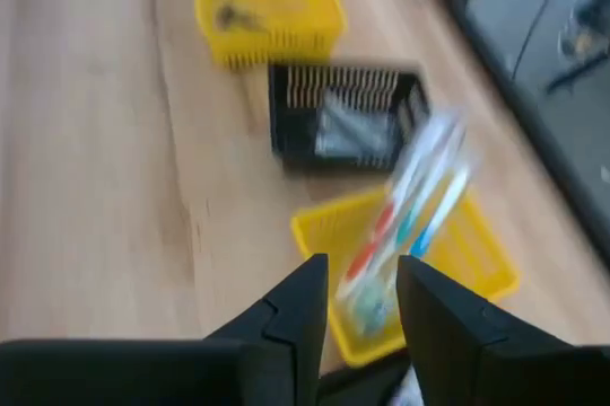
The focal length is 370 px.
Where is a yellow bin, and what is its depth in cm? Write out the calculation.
Pixel: (260, 32)
Endpoints: (203, 33), (340, 33)
Apparent size = 340 - 203 = 137 px
True size ≈ 14.0 cm
Depth = focal length · true size / apparent size = 370 · 14.0 / 137 = 37.8 cm
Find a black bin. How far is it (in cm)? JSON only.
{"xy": [373, 88], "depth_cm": 38.6}
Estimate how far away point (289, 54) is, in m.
0.409
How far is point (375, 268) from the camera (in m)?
0.284
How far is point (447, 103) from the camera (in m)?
0.442
